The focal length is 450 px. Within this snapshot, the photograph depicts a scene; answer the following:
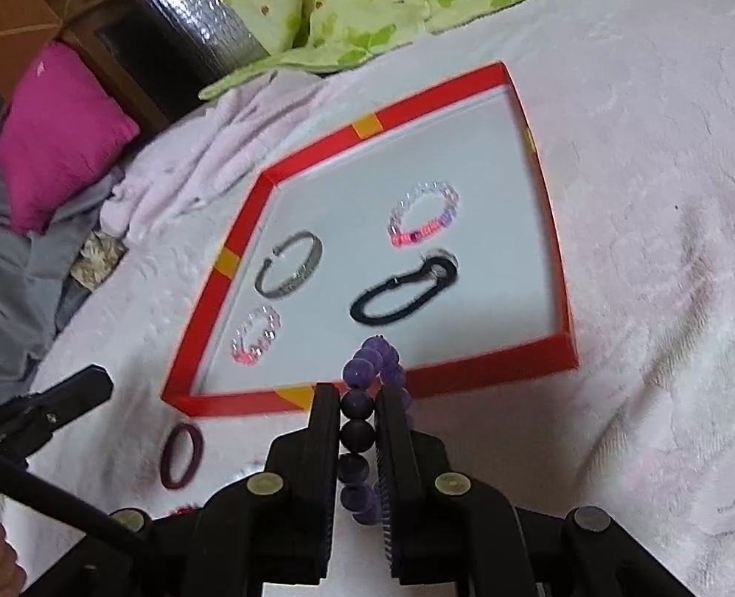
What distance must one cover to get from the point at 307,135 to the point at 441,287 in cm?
39.3

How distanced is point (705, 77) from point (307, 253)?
0.345 metres

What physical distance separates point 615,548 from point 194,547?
7.0cm

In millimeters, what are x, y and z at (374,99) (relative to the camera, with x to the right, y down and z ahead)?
(9, -241, 512)

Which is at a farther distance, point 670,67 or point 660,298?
point 670,67

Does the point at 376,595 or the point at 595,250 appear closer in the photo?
the point at 376,595

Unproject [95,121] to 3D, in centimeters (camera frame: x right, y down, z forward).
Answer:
(-56.1, -36.2, 76.1)

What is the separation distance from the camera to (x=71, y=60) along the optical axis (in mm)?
753

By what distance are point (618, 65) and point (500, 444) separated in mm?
317

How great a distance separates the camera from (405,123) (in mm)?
384

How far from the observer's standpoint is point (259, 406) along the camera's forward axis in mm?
262

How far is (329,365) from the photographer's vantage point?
264 millimetres

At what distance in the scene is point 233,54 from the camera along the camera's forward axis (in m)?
0.993

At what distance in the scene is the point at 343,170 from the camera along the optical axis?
401mm

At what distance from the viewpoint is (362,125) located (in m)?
0.396

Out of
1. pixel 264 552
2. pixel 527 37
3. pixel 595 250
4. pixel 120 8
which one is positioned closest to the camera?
pixel 264 552

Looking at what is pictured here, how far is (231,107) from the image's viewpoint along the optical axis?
61.4 cm

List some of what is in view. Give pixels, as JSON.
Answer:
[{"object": "purple bracelet", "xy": [370, 393]}, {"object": "red box", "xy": [558, 274]}, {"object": "maroon ring", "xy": [182, 457]}]
